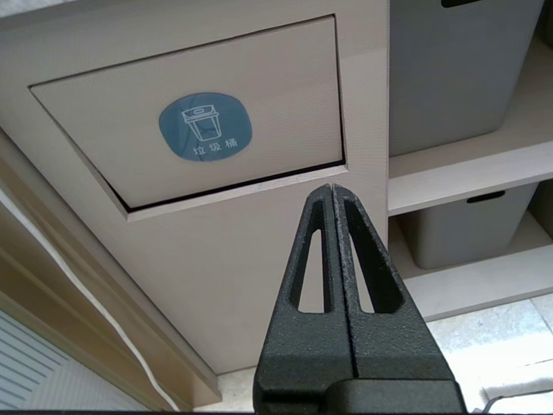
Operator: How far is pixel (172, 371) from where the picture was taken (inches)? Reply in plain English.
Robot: The range from the camera to pixel (172, 371) is 30.5 inches.
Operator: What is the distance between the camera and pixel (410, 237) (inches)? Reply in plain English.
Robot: Pixel (410, 237) has a depth from the camera of 37.3 inches.
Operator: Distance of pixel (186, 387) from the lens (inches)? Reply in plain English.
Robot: Pixel (186, 387) lies at roughly 33.3 inches from the camera.
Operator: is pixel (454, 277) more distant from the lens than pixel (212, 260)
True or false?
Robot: True
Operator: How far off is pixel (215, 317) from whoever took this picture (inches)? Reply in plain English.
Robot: The estimated depth of pixel (215, 317) from the camera is 29.5 inches.
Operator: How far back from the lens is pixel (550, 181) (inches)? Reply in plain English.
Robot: Measured from the camera, pixel (550, 181) is 35.2 inches away.
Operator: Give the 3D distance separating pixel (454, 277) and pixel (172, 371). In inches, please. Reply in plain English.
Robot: Pixel (454, 277) and pixel (172, 371) sit about 26.9 inches from each other.
